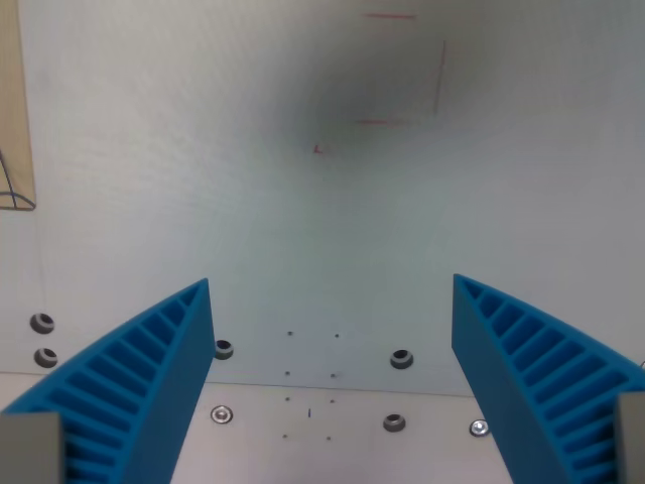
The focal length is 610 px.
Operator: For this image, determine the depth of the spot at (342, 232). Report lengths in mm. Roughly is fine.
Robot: Looks like 447 millimeters.
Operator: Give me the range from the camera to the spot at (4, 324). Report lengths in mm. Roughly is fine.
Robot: Looks like 477 millimeters.
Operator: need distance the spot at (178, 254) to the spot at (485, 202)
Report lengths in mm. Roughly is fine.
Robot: Straight line: 227 millimeters.
